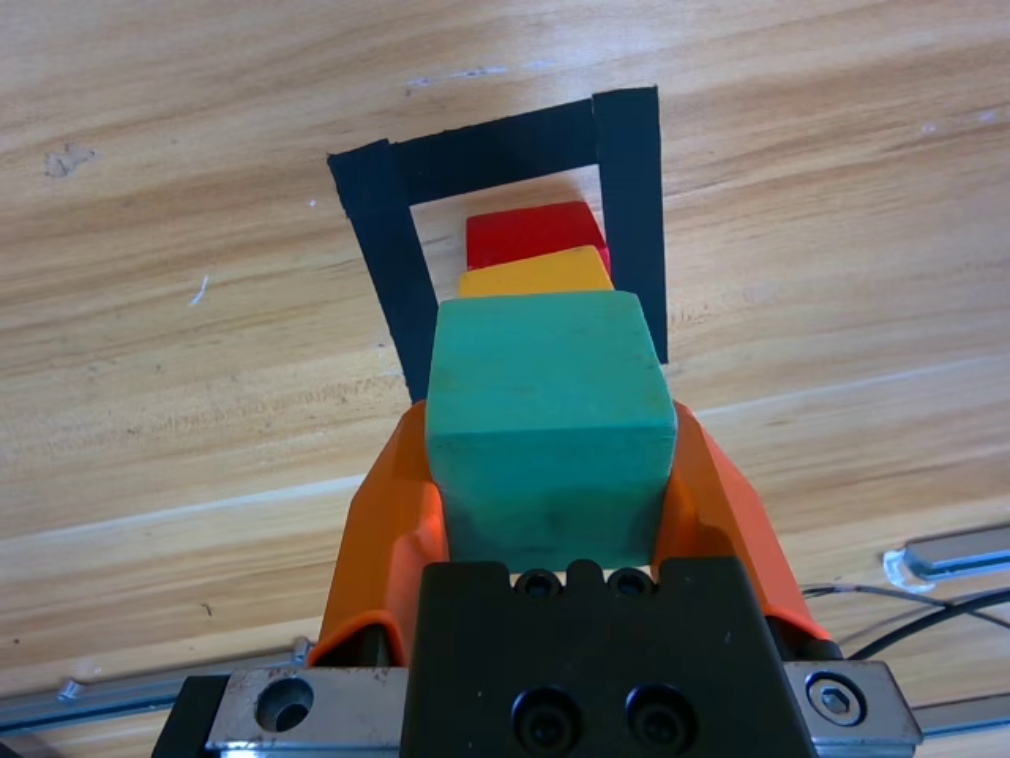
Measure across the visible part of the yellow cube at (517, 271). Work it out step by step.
Real size ≈ 3.8 cm
Opposite edges: (463, 275), (603, 267)
Size in pixels = √((603 - 463)² + (275 - 267)²) = 140 px
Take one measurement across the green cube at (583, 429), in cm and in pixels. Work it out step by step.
Real size ≈ 4.1 cm
Opposite edges: (426, 435), (675, 427)
Size in pixels = √((675 - 426)² + (435 - 427)²) = 249 px
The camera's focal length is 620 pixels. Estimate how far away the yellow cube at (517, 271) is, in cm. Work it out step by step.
Depth = focal length × real size / size in pixels = 620 × 3.8 / 140 = 16.8 cm
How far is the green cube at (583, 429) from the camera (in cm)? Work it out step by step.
Depth = focal length × real size / size in pixels = 620 × 4.1 / 249 = 10.2 cm
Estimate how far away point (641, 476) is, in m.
0.11
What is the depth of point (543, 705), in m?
0.07
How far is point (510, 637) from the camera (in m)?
0.07
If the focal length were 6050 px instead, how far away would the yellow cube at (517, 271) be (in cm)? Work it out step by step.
Depth = focal length × real size / size in pixels = 6050 × 3.8 / 140 = 164.2 cm
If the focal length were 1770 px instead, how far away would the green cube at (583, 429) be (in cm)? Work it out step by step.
Depth = focal length × real size / size in pixels = 1770 × 4.1 / 249 = 29.1 cm
